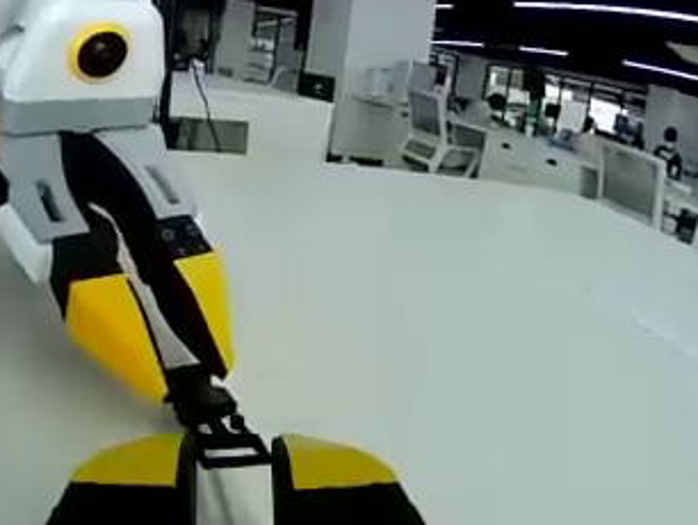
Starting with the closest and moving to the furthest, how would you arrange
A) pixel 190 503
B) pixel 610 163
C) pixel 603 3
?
1. pixel 190 503
2. pixel 610 163
3. pixel 603 3

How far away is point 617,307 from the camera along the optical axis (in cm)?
39.6

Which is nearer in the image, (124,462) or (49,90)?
(124,462)

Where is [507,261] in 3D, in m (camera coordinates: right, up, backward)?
(0.155, -0.001, -0.449)

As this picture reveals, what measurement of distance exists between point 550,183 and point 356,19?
2.798 metres

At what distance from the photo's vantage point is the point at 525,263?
45.4cm

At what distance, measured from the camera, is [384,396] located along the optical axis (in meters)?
0.222

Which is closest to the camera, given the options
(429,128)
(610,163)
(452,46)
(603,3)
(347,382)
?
(347,382)

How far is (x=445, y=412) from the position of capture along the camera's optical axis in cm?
22.0

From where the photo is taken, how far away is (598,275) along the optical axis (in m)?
0.473

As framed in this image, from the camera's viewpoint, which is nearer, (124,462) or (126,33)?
(124,462)

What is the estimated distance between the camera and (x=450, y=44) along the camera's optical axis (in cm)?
580.9

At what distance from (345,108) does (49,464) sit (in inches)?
185.91

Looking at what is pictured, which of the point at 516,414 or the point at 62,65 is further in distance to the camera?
the point at 516,414

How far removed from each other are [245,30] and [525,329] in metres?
5.867

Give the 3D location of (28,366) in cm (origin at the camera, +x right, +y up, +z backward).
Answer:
(-13.6, -4.8, -17.1)

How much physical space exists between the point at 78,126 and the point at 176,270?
85 millimetres

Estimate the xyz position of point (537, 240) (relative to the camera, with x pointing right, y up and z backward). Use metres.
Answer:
(0.229, 0.023, -0.550)

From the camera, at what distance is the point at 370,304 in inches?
12.03

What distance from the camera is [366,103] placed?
453.6 centimetres

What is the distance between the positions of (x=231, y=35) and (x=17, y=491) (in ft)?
19.616

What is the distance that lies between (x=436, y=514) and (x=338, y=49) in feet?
16.008

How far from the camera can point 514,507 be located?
0.548 ft
